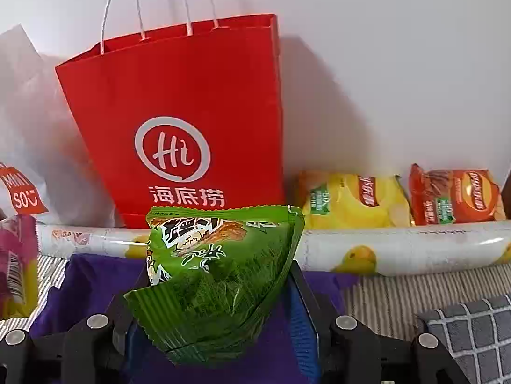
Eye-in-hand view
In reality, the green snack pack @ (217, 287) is 0.048 meters wide.
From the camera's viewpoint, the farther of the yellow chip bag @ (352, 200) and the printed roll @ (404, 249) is the yellow chip bag.
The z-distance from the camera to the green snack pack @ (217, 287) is 0.082 meters.
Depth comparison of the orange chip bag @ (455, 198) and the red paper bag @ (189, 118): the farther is the orange chip bag.
